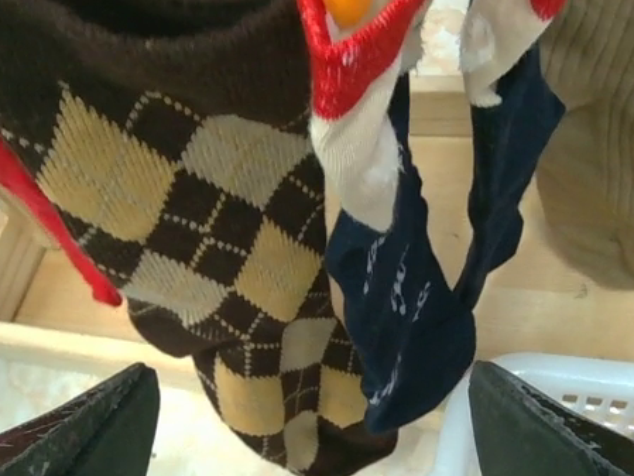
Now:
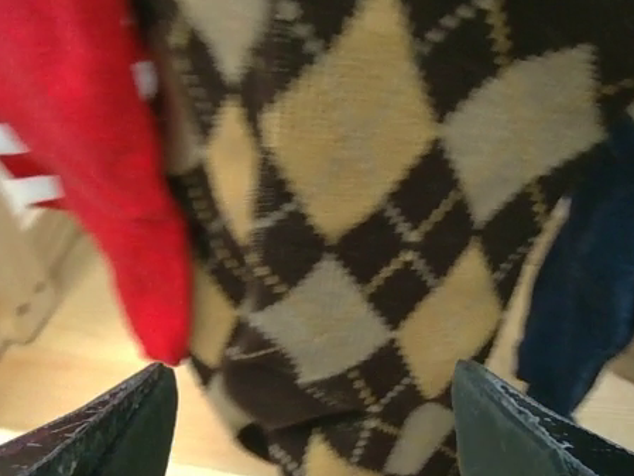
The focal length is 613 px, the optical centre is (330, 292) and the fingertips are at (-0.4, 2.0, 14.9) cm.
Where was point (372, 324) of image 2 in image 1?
[210, 285]
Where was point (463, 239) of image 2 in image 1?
[253, 221]
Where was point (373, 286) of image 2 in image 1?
[194, 262]
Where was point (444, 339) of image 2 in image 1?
[277, 285]
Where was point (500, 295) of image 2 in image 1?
[312, 248]
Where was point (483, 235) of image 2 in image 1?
[268, 214]
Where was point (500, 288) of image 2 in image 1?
[307, 244]
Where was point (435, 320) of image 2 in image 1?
[262, 274]
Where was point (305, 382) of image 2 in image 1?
[187, 324]
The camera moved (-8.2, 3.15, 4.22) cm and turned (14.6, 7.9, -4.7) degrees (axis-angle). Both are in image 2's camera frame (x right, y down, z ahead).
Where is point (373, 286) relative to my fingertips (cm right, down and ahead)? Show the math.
Same point in image 1: (194, 262)
Lens distortion: small
Without the rotation = (194, 262) rotated by (-14.6, -7.9, 4.7) degrees = (95, 407)
Parallax in x = 95 − 373 = -278 px
Pixels from centre = 95 − 330 = -235 px
Depth = (focal length × move right − pixels from centre × move ahead) ÷ parallax = (613 × (-8.2) − (-235) × 4.22) ÷ (-278) = (-5026.6 − (-991.7)) ÷ (-278) = -4034.9 ÷ (-278) = 14.5 cm
Right of the camera = (x − centre x) × depth ÷ focal length = (373 − 330) × 14.5 ÷ 613 = 1.0 cm
Down from the camera = (y − centre y) × depth ÷ focal length = (286 − 292) × 14.5 ÷ 613 = -0.1 cm
From the fingertips = (right, down, depth) − fingertips = (1.0, -0.1, 14.5) − (-0.4, 2.0, 14.9) = (1.4, -2.1, -0.4) cm
Between the fingers? maybe
